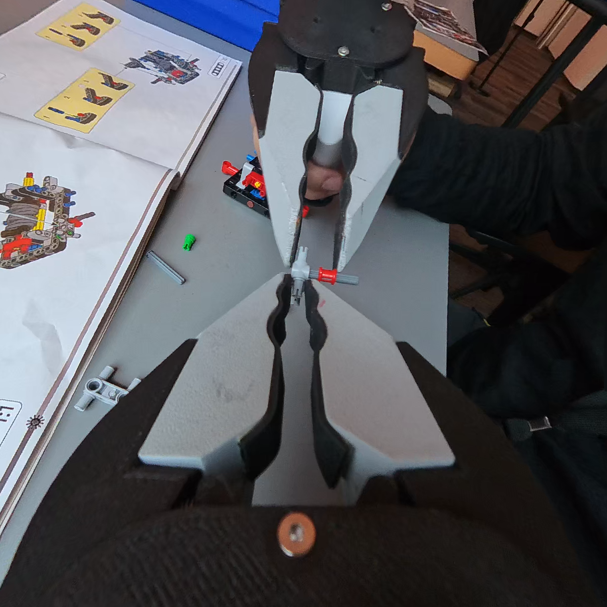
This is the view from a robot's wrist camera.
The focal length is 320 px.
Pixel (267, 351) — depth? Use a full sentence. The distance between the lens and pixel (267, 351) is 9.2 cm.
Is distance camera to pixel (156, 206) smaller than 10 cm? No.
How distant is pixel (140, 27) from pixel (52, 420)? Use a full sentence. Measured in 3D, the distance from pixel (52, 420) to pixel (140, 27) is 45.1 cm.
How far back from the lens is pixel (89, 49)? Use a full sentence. Measured from the camera, pixel (89, 49) is 32.6 cm away.
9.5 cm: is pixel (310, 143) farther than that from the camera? Yes.
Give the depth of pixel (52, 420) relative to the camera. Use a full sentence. From where the picture was taken, pixel (52, 420) is about 15.3 cm away.
